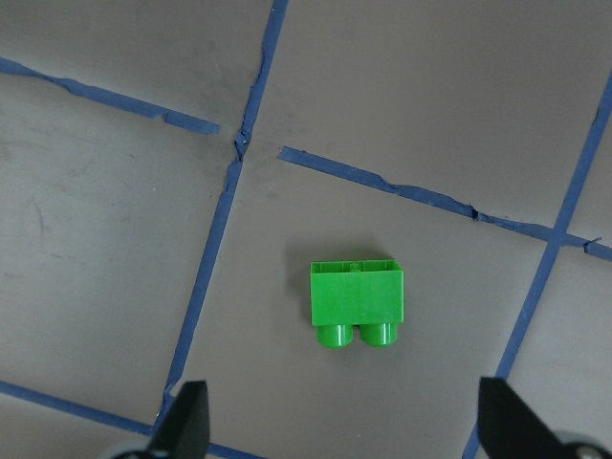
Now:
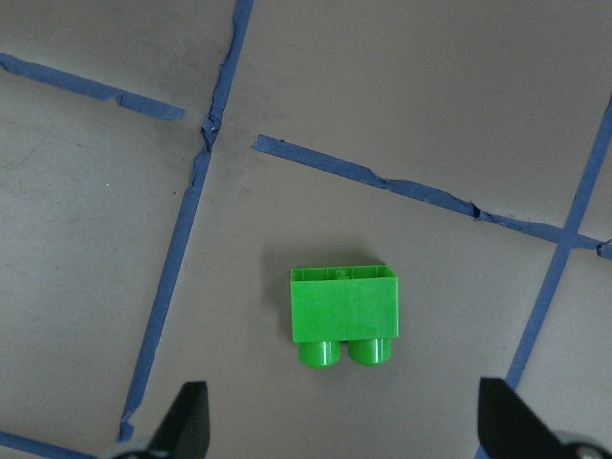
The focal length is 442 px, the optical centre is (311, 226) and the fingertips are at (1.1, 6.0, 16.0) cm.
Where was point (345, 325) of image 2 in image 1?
[357, 311]
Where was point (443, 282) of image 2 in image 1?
[444, 275]
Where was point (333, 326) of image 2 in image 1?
[346, 312]
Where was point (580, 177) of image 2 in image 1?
[569, 183]
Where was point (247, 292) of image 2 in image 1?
[272, 281]
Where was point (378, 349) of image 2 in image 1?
[386, 332]
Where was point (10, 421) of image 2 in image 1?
[70, 391]
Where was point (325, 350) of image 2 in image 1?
[340, 333]
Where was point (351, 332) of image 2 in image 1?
[362, 317]
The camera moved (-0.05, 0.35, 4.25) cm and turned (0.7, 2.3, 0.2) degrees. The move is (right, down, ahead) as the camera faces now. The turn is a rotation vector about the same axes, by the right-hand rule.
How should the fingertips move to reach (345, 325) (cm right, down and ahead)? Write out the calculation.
Match in image 1: (357, 311)
Lens distortion: small
Corrected for the turn = (357, 311) rotated by (-0.7, -2.3, -0.2) degrees = (340, 316)
Disparity in y = 316 − 325 = -9 px, too small to triangulate
Depth ≈ 25.7 cm
Right of the camera = (x − centre x) × depth / focal length = (345 − 311) × 25.7 / 442 = 2.0 cm
Down from the camera = (y − centre y) × depth / focal length = (325 − 226) × 25.7 / 442 = 5.8 cm
Offset = (right, down, depth) − fingertips = (2.0, 5.8, 25.7) − (1.1, 6.0, 16.0) = (0.9, -0.2, 9.7) cm
Between the fingers? no
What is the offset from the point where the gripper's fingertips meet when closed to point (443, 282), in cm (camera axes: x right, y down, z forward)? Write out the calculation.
Match in image 1: (444, 275)
Lens distortion: small
Corrected for the turn = (444, 275) rotated by (-0.7, -2.3, -0.2) degrees = (425, 279)
Disparity in x = 425 − 443 = -18 px
Pixels from centre = 425 − 311 = 114 px
Depth = (focal length × move right − pixels from centre × move ahead) / disparity = (442 × (-0.05) − 114 × 4.25) / (-18) = (-22.1 − 484.5) / (-18) = -506.6 / (-18) = 28.1 cm
Right of the camera = (x − centre x) × depth / focal length = (443 − 311) × 28.1 / 442 = 8.4 cm
Down from the camera = (y − centre y) × depth / focal length = (282 − 226) × 28.1 / 442 = 3.6 cm
Offset = (right, down, depth) − fingertips = (8.4, 3.6, 28.1) − (1.1, 6.0, 16.0) = (7.3, -2.4, 12.1) cm
Between the fingers? no
